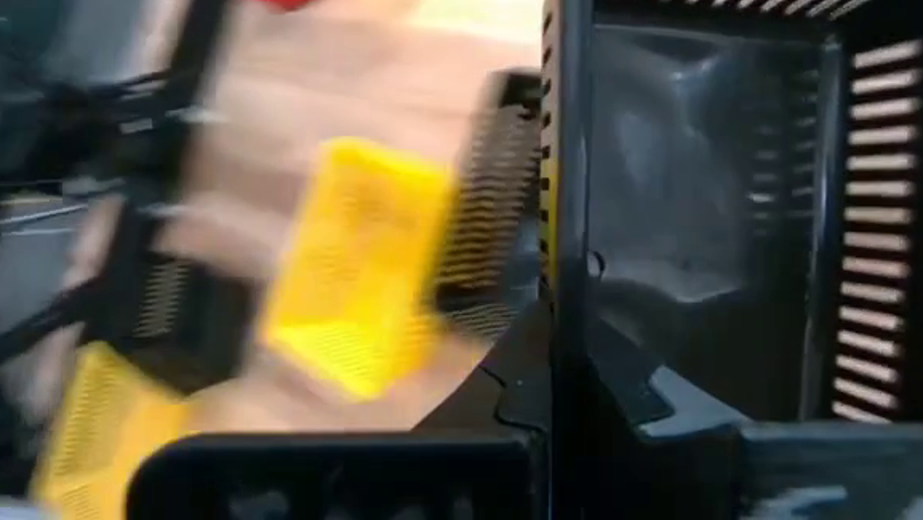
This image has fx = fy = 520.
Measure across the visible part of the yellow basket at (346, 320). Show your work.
Physical span ≈ 15.7 cm
Edges: (331, 380), (406, 155)
Apparent span = sqrt((406 - 331)^2 + (380 - 155)^2) = 237 px
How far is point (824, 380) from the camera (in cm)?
18.6
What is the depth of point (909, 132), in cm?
16.5
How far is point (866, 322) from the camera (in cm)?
17.7
